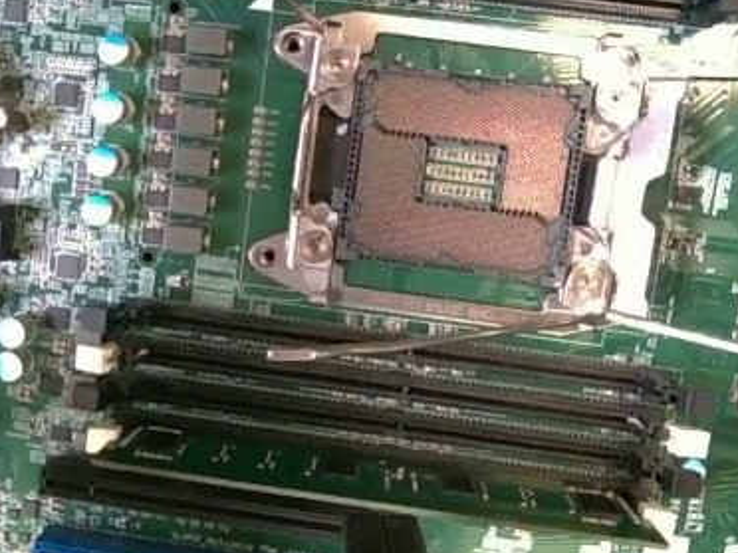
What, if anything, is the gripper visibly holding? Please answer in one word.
Nothing.

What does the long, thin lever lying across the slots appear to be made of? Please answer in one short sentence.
It appears to be made of metal.

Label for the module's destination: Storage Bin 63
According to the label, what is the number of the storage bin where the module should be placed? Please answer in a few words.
Storage Bin 63.

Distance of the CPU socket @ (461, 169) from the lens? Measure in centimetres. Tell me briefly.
Relative to the camera, the CPU socket @ (461, 169) sits at a depth of 20.4 cm.

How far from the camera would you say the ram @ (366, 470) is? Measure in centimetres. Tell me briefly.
Seen from the camera, the ram @ (366, 470) lies at a depth of 20.3 cm.

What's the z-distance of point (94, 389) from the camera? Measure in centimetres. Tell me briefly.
The distance between the lens and point (94, 389) is 19.4 cm.

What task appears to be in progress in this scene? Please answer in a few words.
Assembling or servicing computer hardware.

